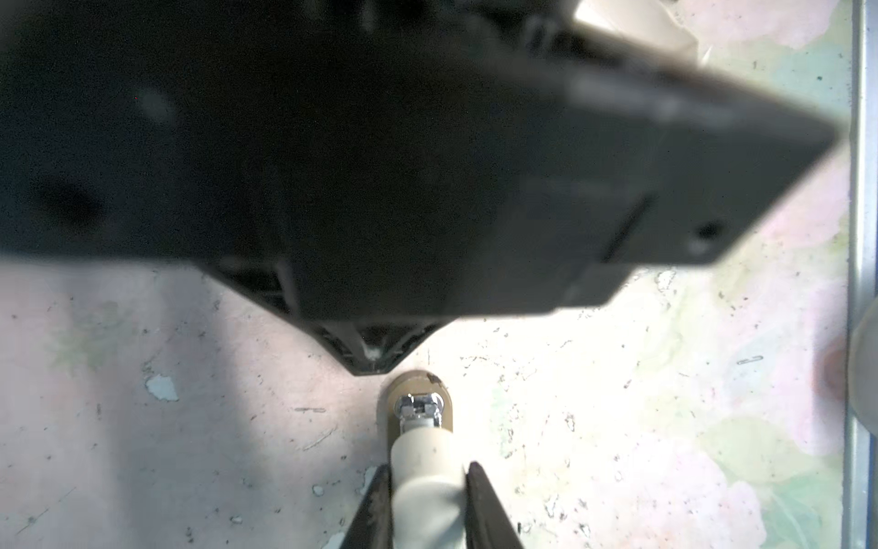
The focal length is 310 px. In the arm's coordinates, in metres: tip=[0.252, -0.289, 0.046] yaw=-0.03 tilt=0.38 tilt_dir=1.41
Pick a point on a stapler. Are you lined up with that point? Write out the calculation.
Stapler: at (417, 408)
Where the gripper would land: (424, 478)
Offset right in the image ≈ -0.001 m
Offset up in the image ≈ 0.013 m
Image right, in the arm's axes = (cos(yaw), sin(yaw)) = (cos(-0.03), sin(-0.03)) = (1.000, -0.030)
Image up, in the arm's axes = (-sin(yaw), cos(yaw)) = (0.030, 1.000)
Move = offset right × image right + offset up × image up = -0.001 × (1.000, -0.030) + 0.013 × (0.030, 1.000) = (-0.001, 0.013) m
Target = tip + move = (0.252, -0.289) + (-0.001, 0.013) = (0.251, -0.276) m
Length of the move = √((-0.001)² + 0.013²) = 0.013 m
Lined up (within 0.02 m)? 0.013 < 0.02, so yes
